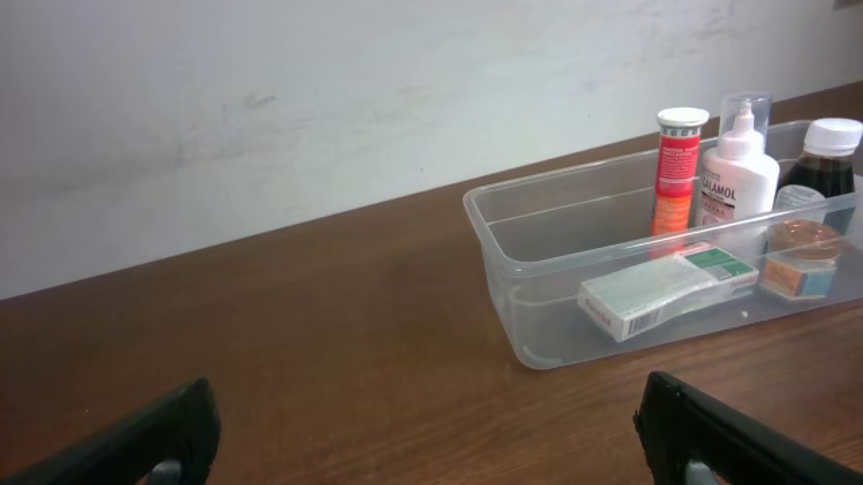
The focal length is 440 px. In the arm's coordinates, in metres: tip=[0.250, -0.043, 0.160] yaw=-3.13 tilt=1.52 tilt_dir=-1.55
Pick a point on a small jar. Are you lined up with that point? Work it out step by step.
Small jar: pixel (804, 240)
Going straight down, the gripper lands: below the image
Offset right in the image ≈ 0.236 m
Offset up in the image ≈ 0.188 m
Image right, in the arm's axes = (cos(yaw), sin(yaw)) = (cos(-3.13), sin(-3.13)) = (-1.000, -0.012)
Image up, in the arm's axes = (-sin(yaw), cos(yaw)) = (0.012, -1.000)
Move = offset right * image right + offset up * image up = 0.236 * (-1.000, -0.012) + 0.188 * (0.012, -1.000) = (-0.234, -0.191) m
Target = tip + move = (0.250, -0.043) + (-0.234, -0.191) = (0.016, -0.234) m
Length of the move = sqrt((-0.234)^2 + (-0.191)^2) = 0.302 m
Lined up (within 0.02 m)? 0.302 >= 0.02, so no
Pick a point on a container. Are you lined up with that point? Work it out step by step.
Container: pixel (561, 221)
Going straight down, the gripper lands: below the image
Offset right in the image ≈ 0.099 m
Offset up in the image ≈ 0.290 m
Image right, in the arm's axes = (cos(yaw), sin(yaw)) = (cos(-3.13), sin(-3.13)) = (-1.000, -0.012)
Image up, in the arm's axes = (-sin(yaw), cos(yaw)) = (0.012, -1.000)
Move = offset right * image right + offset up * image up = 0.099 * (-1.000, -0.012) + 0.290 * (0.012, -1.000) = (-0.096, -0.291) m
Target = tip + move = (0.250, -0.043) + (-0.096, -0.291) = (0.154, -0.334) m
Length of the move = sqrt((-0.096)^2 + (-0.291)^2) = 0.306 m
Lined up (within 0.02 m)? 0.306 >= 0.02, so no
